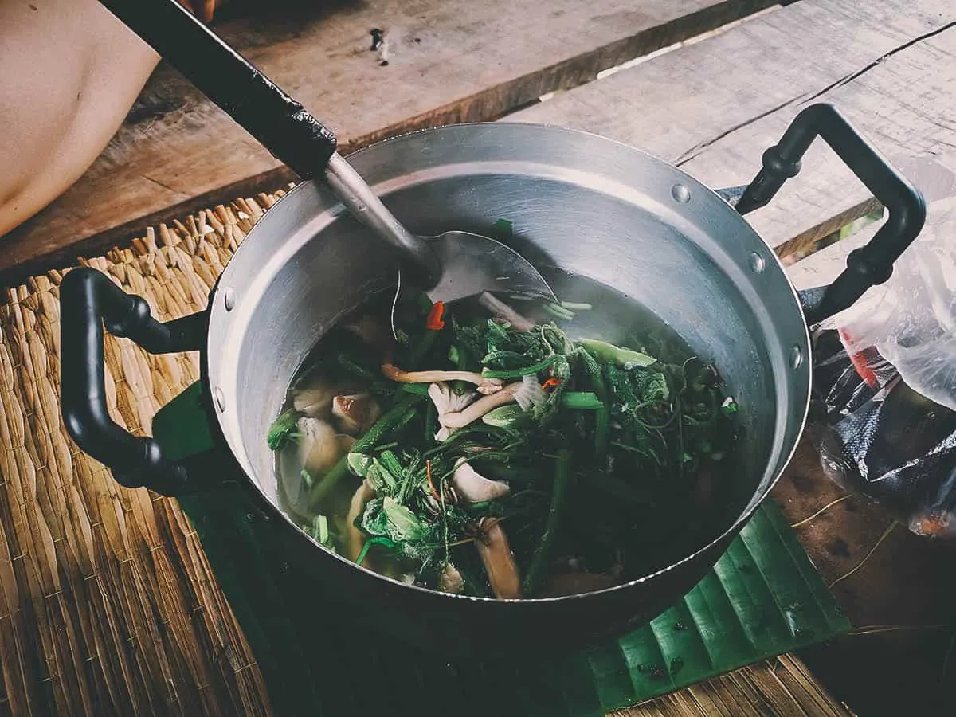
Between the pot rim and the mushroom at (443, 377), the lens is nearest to the pot rim.
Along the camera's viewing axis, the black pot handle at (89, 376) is 36.8 centimeters out.
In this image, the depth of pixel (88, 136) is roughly 60.8 centimeters.
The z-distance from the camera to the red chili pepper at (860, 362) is 55.3 centimeters.
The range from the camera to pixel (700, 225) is 50.1 centimeters.
